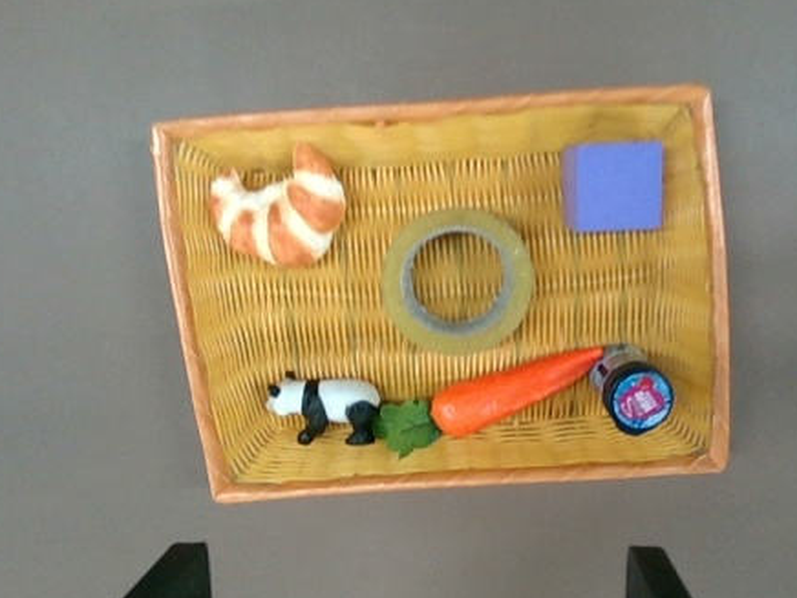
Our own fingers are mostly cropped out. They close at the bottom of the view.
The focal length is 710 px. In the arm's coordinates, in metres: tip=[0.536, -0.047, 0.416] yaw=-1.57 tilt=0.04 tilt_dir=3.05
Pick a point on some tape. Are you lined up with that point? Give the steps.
Tape: pixel (443, 335)
Where the gripper would land: (451, 338)
Error right in the picture ≈ -0.006 m
Error up in the picture ≈ 0.002 m
Picture right, in the arm's axes = (cos(yaw), sin(yaw)) = (cos(-1.57), sin(-1.57)) = (0.001, -1.000)
Picture up, in the arm's axes = (-sin(yaw), cos(yaw)) = (1.000, 0.001)
Move = error right × picture right + error up × picture up = -0.006 × (0.001, -1.000) + 0.002 × (1.000, 0.001) = (0.002, 0.006) m
Goal = tip + move = (0.536, -0.047) + (0.002, 0.006) = (0.538, -0.041) m
Length of the move = √(0.002² + 0.006²) = 0.006 m
Lined up (within 0.02 m)? 0.006 < 0.02, so yes
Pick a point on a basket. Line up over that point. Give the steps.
Basket: pixel (256, 320)
Where the gripper would land: (451, 338)
Error right in the picture ≈ -0.159 m
Error up in the picture ≈ 0.012 m
Picture right, in the arm's axes = (cos(yaw), sin(yaw)) = (cos(-1.57), sin(-1.57)) = (0.001, -1.000)
Picture up, in the arm's axes = (-sin(yaw), cos(yaw)) = (1.000, 0.001)
Move = error right × picture right + error up × picture up = -0.159 × (0.001, -1.000) + 0.012 × (1.000, 0.001) = (0.012, 0.159) m
Goal = tip + move = (0.536, -0.047) + (0.012, 0.159) = (0.548, 0.112) m
Length of the move = √(0.012² + 0.159²) = 0.159 m
Lined up already (within 0.02 m)? 0.159 ≥ 0.02, so no
